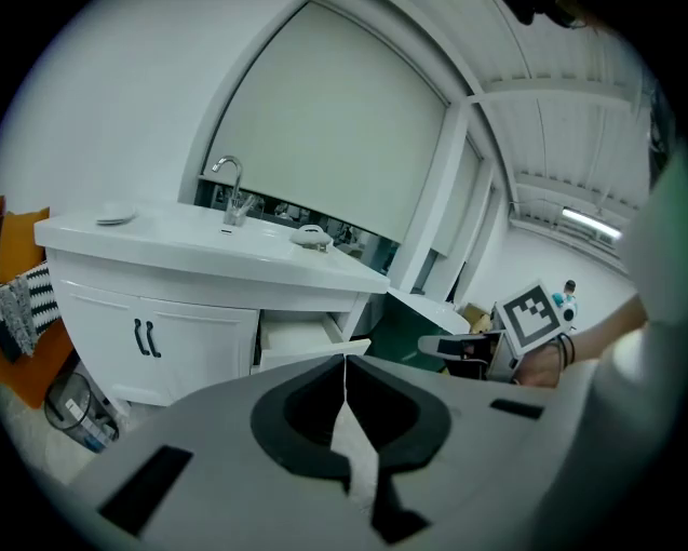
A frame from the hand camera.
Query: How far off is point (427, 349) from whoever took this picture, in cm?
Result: 21.0
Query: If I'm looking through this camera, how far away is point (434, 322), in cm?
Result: 69.2
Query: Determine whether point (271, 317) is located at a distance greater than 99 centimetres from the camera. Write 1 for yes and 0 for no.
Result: 0
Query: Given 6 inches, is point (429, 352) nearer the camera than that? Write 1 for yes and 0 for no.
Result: 0
